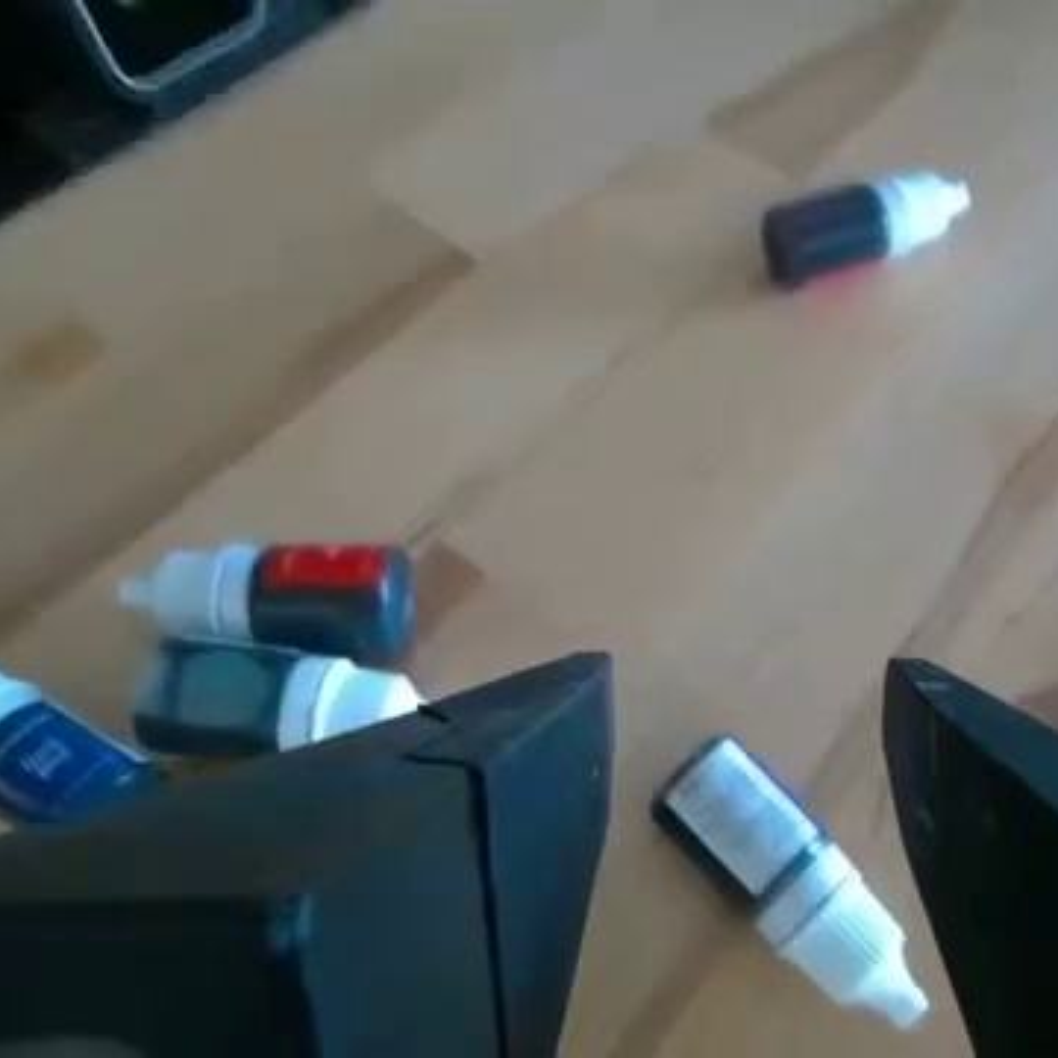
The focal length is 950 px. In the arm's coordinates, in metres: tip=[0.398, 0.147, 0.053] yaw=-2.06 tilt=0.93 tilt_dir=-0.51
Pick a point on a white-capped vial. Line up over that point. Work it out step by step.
White-capped vial: at (783, 856)
Where the gripper would land: (730, 796)
Offset right in the picture ≈ 0.007 m
Offset up in the picture ≈ -0.010 m
Picture right, in the arm's axes = (cos(yaw), sin(yaw)) = (cos(-2.06), sin(-2.06)) = (-0.470, -0.883)
Picture up, in the arm's axes = (-sin(yaw), cos(yaw)) = (0.883, -0.470)
Move = offset right * picture right + offset up * picture up = 0.007 * (-0.470, -0.883) + (-0.010) * (0.883, -0.470) = (-0.012, -0.001) m
Goal = tip + move = (0.398, 0.147) + (-0.012, -0.001) = (0.386, 0.146) m
Distance to move = sqrt((-0.012)^2 + (-0.001)^2) = 0.012 m
Lined up before the move (within 0.02 m)? 0.012 < 0.02, so yes
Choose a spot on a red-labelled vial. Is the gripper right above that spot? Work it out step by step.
Red-labelled vial: at (289, 592)
Where the gripper would land: (730, 796)
Offset right in the picture ≈ -0.073 m
Offset up in the picture ≈ 0.033 m
Picture right, in the arm's axes = (cos(yaw), sin(yaw)) = (cos(-2.06), sin(-2.06)) = (-0.470, -0.883)
Picture up, in the arm's axes = (-sin(yaw), cos(yaw)) = (0.883, -0.470)
Move = offset right * picture right + offset up * picture up = -0.073 * (-0.470, -0.883) + 0.033 * (0.883, -0.470) = (0.063, 0.049) m
Goal = tip + move = (0.398, 0.147) + (0.063, 0.049) = (0.461, 0.196) m
Distance to move = sqrt(0.063^2 + 0.049^2) = 0.080 m
Lined up (within 0.02 m)? 0.080 >= 0.02, so no
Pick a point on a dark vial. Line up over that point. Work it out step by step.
Dark vial: at (856, 227)
Where the gripper would land: (730, 796)
Offset right in the picture ≈ 0.032 m
Offset up in the picture ≈ 0.125 m
Picture right, in the arm's axes = (cos(yaw), sin(yaw)) = (cos(-2.06), sin(-2.06)) = (-0.470, -0.883)
Picture up, in the arm's axes = (-sin(yaw), cos(yaw)) = (0.883, -0.470)
Move = offset right * picture right + offset up * picture up = 0.032 * (-0.470, -0.883) + 0.125 * (0.883, -0.470) = (0.095, -0.087) m
Goal = tip + move = (0.398, 0.147) + (0.095, -0.087) = (0.493, 0.060) m
Distance to move = sqrt(0.095^2 + (-0.087)^2) = 0.129 m
Lined up before the move (within 0.02 m)? 0.129 >= 0.02, so no
